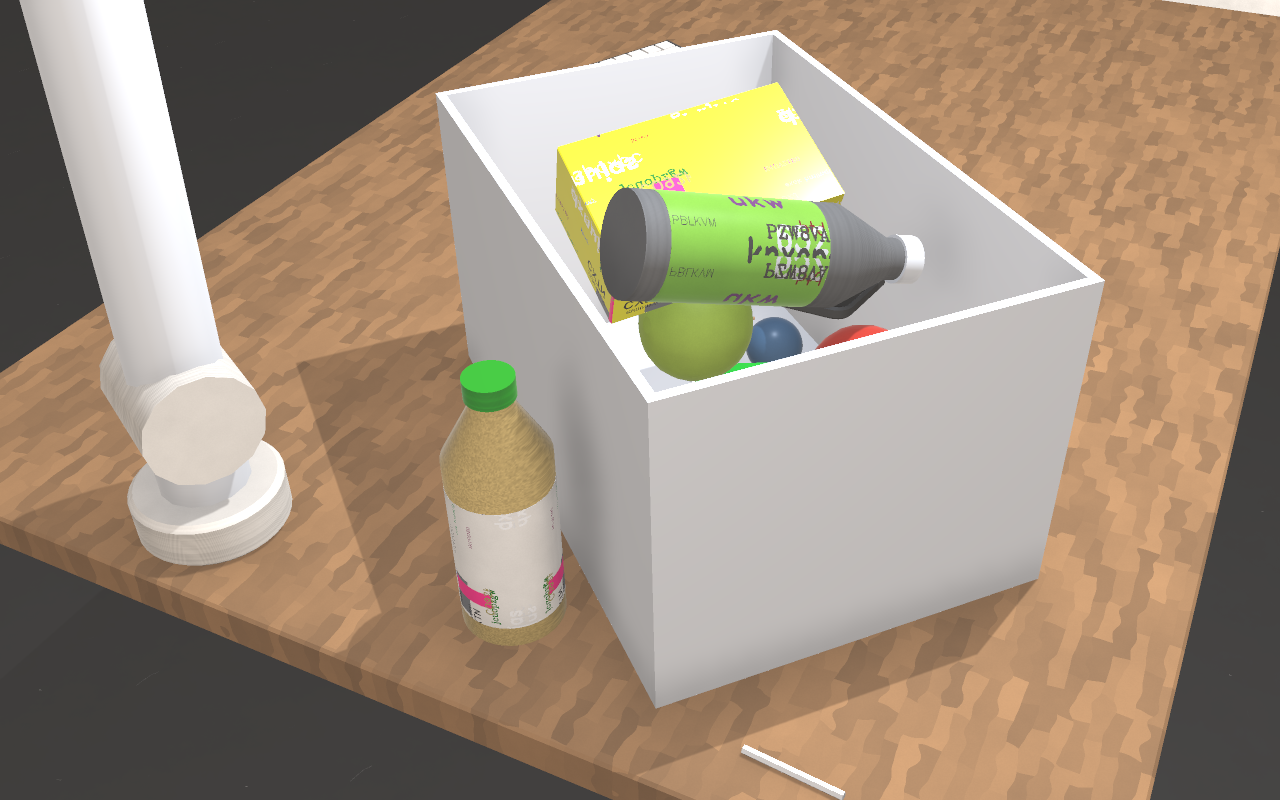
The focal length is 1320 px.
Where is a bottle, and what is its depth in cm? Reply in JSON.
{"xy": [745, 250], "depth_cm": 73.0}
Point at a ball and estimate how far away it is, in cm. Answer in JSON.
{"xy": [774, 340], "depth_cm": 97.1}
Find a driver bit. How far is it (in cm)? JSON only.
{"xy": [793, 772], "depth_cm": 70.9}
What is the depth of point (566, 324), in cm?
72.3
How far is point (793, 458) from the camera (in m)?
0.68
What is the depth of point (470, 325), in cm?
99.4
